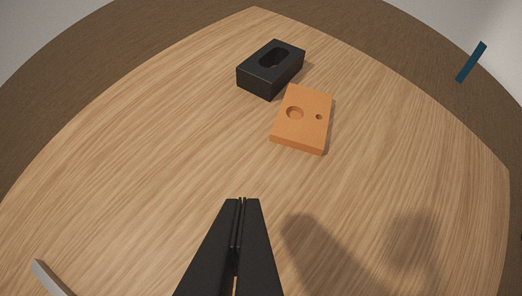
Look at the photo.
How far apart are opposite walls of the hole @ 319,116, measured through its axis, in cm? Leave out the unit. 0.6
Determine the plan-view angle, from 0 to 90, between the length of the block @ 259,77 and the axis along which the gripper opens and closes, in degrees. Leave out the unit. 55
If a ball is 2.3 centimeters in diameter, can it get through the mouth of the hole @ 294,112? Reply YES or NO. NO
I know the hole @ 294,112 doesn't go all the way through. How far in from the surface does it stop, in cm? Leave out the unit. 0.7
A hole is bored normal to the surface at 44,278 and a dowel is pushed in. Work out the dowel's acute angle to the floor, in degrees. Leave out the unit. 90
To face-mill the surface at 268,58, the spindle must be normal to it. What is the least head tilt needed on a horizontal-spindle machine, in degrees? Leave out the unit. 0
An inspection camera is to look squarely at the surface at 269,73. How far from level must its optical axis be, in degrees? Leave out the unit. 90
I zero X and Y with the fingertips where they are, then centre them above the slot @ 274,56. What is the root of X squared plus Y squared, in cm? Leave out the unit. 16.0
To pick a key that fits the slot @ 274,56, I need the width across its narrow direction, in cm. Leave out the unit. 1.9
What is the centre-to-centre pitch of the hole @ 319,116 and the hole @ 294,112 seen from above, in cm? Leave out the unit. 2.2
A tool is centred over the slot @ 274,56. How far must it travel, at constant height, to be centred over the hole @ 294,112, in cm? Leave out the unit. 6.4
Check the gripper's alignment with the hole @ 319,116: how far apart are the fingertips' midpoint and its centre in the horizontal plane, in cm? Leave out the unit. 11.1
